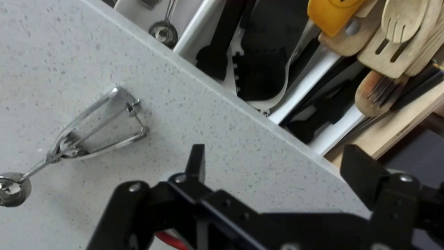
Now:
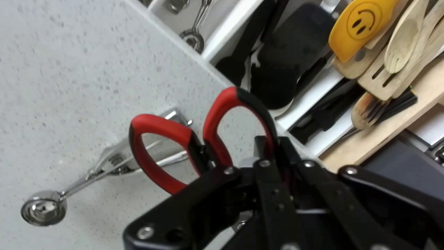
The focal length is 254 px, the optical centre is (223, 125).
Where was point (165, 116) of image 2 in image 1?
[110, 96]
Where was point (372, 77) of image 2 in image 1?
[376, 52]
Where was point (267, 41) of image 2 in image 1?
[245, 26]
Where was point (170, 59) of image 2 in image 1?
[106, 34]
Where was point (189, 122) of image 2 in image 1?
[137, 101]
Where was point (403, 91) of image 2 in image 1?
[423, 66]
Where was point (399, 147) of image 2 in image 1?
[431, 138]
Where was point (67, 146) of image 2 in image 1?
[31, 131]
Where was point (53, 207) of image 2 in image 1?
[19, 189]
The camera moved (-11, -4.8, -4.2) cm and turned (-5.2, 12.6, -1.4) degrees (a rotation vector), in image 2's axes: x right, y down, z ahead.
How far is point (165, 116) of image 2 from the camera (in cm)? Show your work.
In image 1: (110, 96)
Lens distortion: small
Corrected for the turn = (110, 96) rotated by (5.2, -12.6, 1.4) degrees = (33, 63)
Disparity in x = 33 - 165 = -132 px
Pixels from centre = 33 - 223 = -190 px
Depth = (focal length × move right - pixels from centre × move ahead) / disparity = (254 × (-11) - (-190) × (-4.2)) / (-132) = (-2794 - 798) / (-132) = -3592 / (-132) = 27.2 cm
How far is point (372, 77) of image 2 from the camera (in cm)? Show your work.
In image 1: (376, 52)
Lens distortion: small
Corrected for the turn = (376, 52) rotated by (5.2, -12.6, 1.4) degrees = (313, 38)
Disparity in x = 313 - 372 = -59 px
Pixels from centre = 313 - 223 = 90 px
Depth = (focal length × move right - pixels from centre × move ahead) / disparity = (254 × (-11) - 90 × (-4.2)) / (-59) = (-2794 - (-378)) / (-59) = -2416 / (-59) = 40.9 cm
